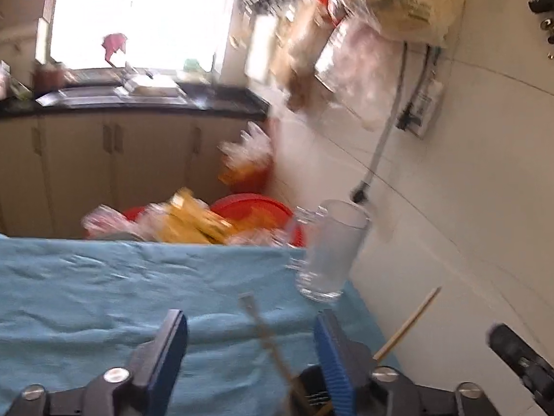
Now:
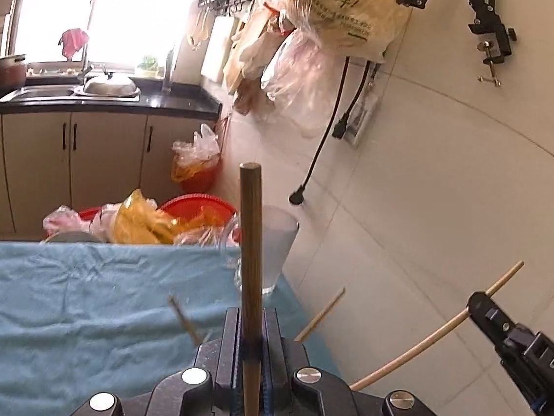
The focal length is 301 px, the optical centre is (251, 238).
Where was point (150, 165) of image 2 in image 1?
[198, 167]
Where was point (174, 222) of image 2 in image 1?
[225, 223]
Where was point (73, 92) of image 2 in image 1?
[116, 94]
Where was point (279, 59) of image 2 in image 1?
[337, 48]
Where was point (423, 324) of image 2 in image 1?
hidden
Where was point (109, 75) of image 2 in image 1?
[151, 77]
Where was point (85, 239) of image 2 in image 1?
[129, 239]
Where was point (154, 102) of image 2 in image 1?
[199, 104]
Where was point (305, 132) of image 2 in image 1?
[366, 124]
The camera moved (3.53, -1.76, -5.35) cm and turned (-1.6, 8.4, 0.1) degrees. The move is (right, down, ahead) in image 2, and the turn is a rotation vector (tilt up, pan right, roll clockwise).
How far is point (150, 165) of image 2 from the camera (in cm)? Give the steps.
Same point in image 1: (198, 167)
Lens distortion: too large to triangulate
Estimated depth ~ 139.1 cm
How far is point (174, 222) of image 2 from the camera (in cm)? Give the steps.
Same point in image 1: (225, 223)
Lens distortion: small
Without the rotation = (225, 223) rotated by (1.6, -8.4, -0.1) degrees = (180, 214)
Disparity in y = 214 - 222 = -8 px, too small to triangulate
Estimated depth ~ 91.9 cm
